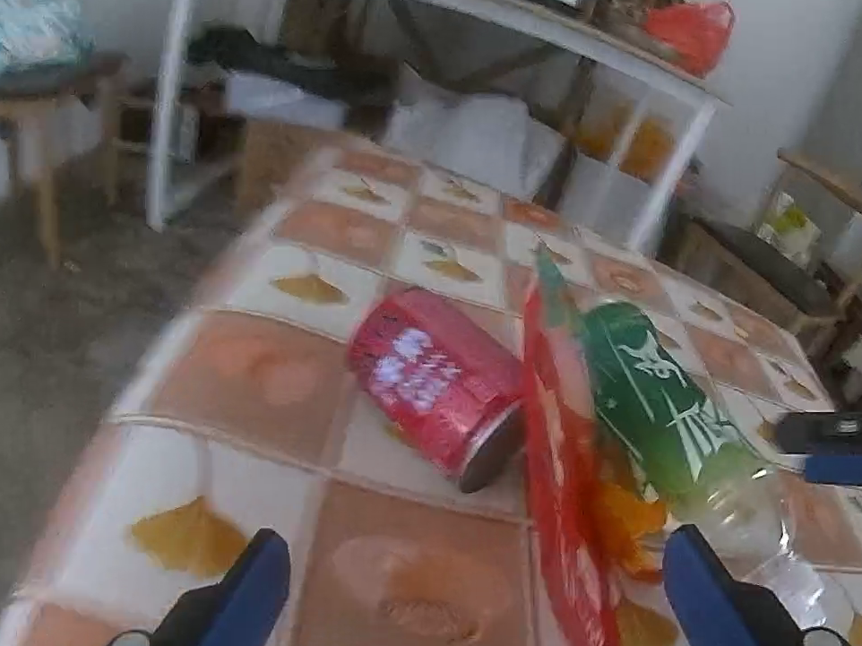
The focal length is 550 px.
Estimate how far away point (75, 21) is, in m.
0.78
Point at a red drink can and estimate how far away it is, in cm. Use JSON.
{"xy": [436, 386], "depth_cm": 24.3}
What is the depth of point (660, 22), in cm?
103.2
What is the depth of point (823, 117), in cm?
186.6
